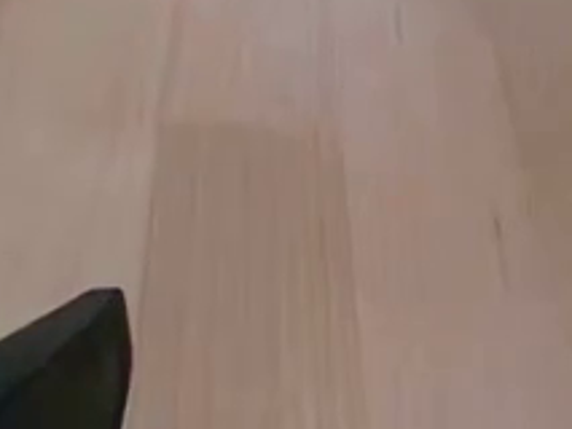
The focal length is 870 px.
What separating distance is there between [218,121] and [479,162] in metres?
0.068

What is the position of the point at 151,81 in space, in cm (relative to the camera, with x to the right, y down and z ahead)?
(-3.5, -3.6, 23.6)

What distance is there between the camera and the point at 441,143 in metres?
0.227

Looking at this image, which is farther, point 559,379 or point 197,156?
point 197,156

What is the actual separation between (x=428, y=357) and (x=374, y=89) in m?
0.085

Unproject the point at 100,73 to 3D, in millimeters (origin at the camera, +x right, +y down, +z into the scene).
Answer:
(-49, -38, 236)

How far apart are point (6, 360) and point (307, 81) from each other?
6.55 inches

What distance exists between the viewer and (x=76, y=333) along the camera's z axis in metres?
0.091

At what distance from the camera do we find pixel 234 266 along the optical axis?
0.643ft

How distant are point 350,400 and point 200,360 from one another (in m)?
0.032

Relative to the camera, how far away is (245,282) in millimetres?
193

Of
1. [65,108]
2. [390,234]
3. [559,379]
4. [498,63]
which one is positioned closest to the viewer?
[559,379]

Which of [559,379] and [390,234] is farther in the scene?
[390,234]

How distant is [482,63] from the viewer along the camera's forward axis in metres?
0.250

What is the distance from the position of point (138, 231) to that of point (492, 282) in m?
0.081

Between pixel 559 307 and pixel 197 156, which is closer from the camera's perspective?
pixel 559 307

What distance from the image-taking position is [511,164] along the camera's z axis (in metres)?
0.223

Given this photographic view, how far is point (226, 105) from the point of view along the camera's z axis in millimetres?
231

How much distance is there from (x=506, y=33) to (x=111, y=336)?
19.6 cm

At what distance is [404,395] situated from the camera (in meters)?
0.177

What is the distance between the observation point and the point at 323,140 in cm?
22.5

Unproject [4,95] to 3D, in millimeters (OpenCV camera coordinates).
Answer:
(-72, -31, 229)

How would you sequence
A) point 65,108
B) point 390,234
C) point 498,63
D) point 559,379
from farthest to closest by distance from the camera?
1. point 498,63
2. point 65,108
3. point 390,234
4. point 559,379
